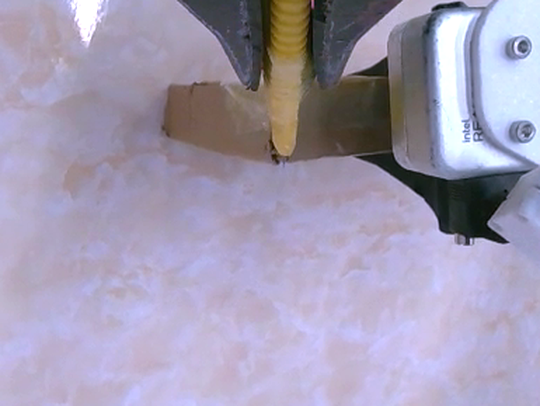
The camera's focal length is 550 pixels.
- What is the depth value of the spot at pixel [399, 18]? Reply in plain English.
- The distance from the camera to the spot at pixel [399, 18] comes out to 384 mm.
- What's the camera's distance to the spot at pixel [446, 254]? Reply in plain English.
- The distance from the camera to the spot at pixel [446, 254] comes out to 470 mm.
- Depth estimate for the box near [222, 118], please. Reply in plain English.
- Looking through the camera, the box near [222, 118] is about 252 mm away.
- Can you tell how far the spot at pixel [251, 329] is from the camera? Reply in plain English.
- Seen from the camera, the spot at pixel [251, 329] lies at a depth of 392 mm.
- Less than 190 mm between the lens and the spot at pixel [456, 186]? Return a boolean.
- True
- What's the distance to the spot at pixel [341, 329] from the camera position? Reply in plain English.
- The spot at pixel [341, 329] has a depth from the camera of 433 mm.
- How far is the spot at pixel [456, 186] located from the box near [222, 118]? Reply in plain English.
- The segment joining the spot at pixel [456, 186] and the box near [222, 118] has a length of 137 mm.
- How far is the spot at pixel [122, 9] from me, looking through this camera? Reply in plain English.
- The image puts the spot at pixel [122, 9] at a depth of 294 mm.
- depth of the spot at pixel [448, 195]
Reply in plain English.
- The depth at the spot at pixel [448, 195] is 144 mm.
